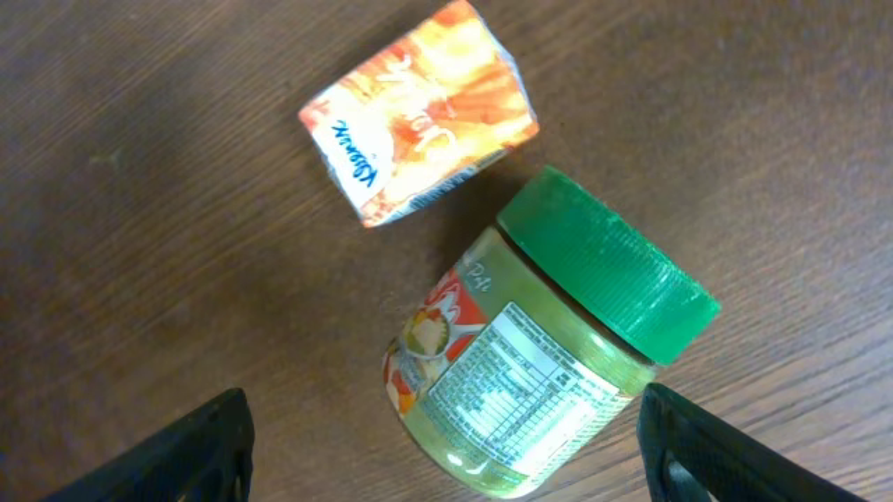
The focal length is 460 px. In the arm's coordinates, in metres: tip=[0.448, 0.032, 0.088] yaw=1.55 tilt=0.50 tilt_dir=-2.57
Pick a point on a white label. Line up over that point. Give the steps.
White label: pixel (525, 402)
Going straight down, the gripper lands at: (471, 375)
Offset right in the picture ≈ 0.014 m
Offset up in the picture ≈ -0.006 m
Picture right, in the arm's axes = (cos(yaw), sin(yaw)) = (cos(1.55), sin(1.55)) = (0.021, 1.000)
Picture up, in the arm's axes = (-sin(yaw), cos(yaw)) = (-1.000, 0.021)
Move = offset right × picture right + offset up × picture up = 0.014 × (0.021, 1.000) + (-0.006) × (-1.000, 0.021) = (0.006, 0.014) m
Target = tip + move = (0.448, 0.032) + (0.006, 0.014) = (0.454, 0.046) m
Length of the move = √(0.006² + 0.014²) = 0.015 m
Already lined up (within 0.02 m)? 0.015 < 0.02, so yes
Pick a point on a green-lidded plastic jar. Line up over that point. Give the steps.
Green-lidded plastic jar: pixel (544, 332)
Going straight down, the gripper lands at: (471, 375)
Offset right in the picture ≈ 0.019 m
Offset up in the picture ≈ 0.013 m
Picture right, in the arm's axes = (cos(yaw), sin(yaw)) = (cos(1.55), sin(1.55)) = (0.021, 1.000)
Picture up, in the arm's axes = (-sin(yaw), cos(yaw)) = (-1.000, 0.021)
Move = offset right × picture right + offset up × picture up = 0.019 × (0.021, 1.000) + 0.013 × (-1.000, 0.021) = (-0.013, 0.019) m
Target = tip + move = (0.448, 0.032) + (-0.013, 0.019) = (0.435, 0.051) m
Length of the move = √((-0.013)² + 0.019²) = 0.023 m
Already lined up (within 0.02 m)? 0.023 ≥ 0.02, so no
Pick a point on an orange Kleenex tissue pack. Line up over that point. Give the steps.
Orange Kleenex tissue pack: pixel (423, 116)
Going straight down, the gripper lands at: (471, 375)
Offset right in the picture ≈ -0.029 m
Offset up in the picture ≈ 0.078 m
Picture right, in the arm's axes = (cos(yaw), sin(yaw)) = (cos(1.55), sin(1.55)) = (0.021, 1.000)
Picture up, in the arm's axes = (-sin(yaw), cos(yaw)) = (-1.000, 0.021)
Move = offset right × picture right + offset up × picture up = -0.029 × (0.021, 1.000) + 0.078 × (-1.000, 0.021) = (-0.079, -0.027) m
Target = tip + move = (0.448, 0.032) + (-0.079, -0.027) = (0.369, 0.005) m
Length of the move = √((-0.079)² + (-0.027)²) = 0.083 m
Already lined up (within 0.02 m)? 0.083 ≥ 0.02, so no
